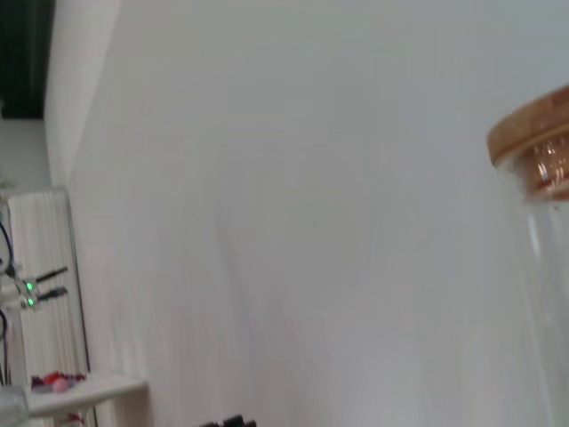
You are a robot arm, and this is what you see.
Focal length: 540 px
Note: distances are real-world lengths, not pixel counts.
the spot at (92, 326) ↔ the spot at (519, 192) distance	7.9 ft
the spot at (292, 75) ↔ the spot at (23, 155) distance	11.7 ft
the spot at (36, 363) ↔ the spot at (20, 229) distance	2.4 ft
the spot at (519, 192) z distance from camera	0.8 ft
